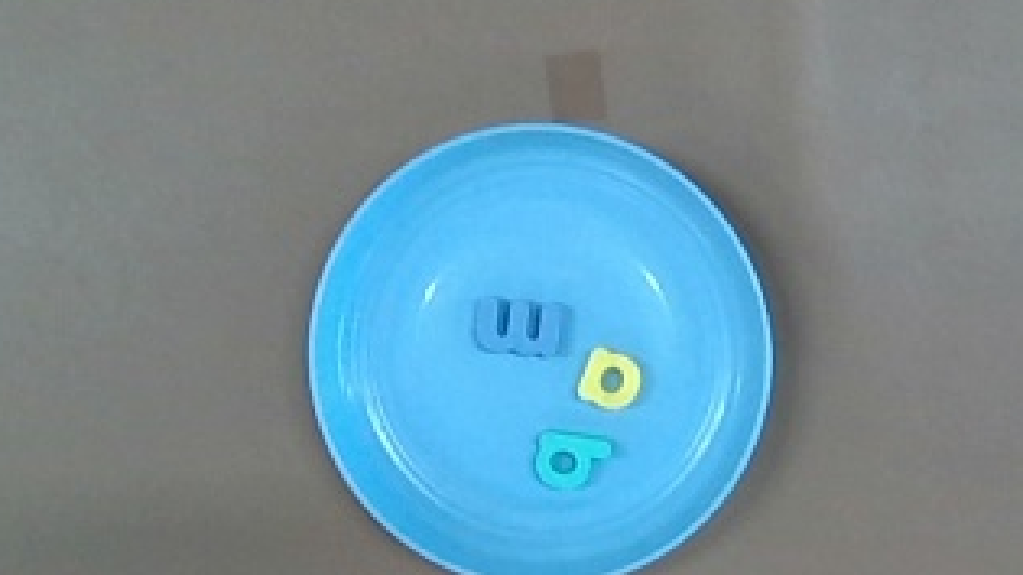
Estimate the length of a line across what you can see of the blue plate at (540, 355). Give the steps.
True size ~ 19.7 cm
Opposite edges: (310, 355), (771, 355)
Size in the image = 771 - 310 = 461 px
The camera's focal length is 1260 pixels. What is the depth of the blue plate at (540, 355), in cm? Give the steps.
Distance = focal length * true size / size in the image = 1260 * 19.7 / 461 = 53.8 cm
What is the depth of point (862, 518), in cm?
56.6
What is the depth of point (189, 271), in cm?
55.5
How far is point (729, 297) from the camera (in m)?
0.543
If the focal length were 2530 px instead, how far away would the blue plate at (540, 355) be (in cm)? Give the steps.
Distance = focal length * true size / size in the image = 2530 * 19.7 / 461 = 108.1 cm
